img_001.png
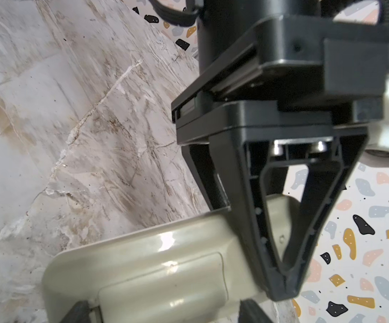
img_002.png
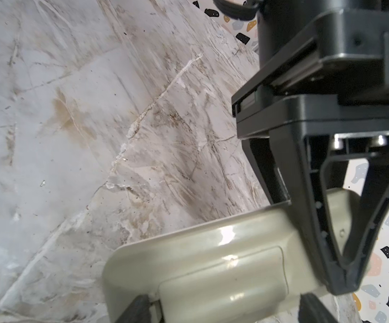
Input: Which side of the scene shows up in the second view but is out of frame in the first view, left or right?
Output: left
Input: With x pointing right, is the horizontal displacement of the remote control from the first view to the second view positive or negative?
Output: positive
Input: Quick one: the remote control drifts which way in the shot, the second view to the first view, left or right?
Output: left
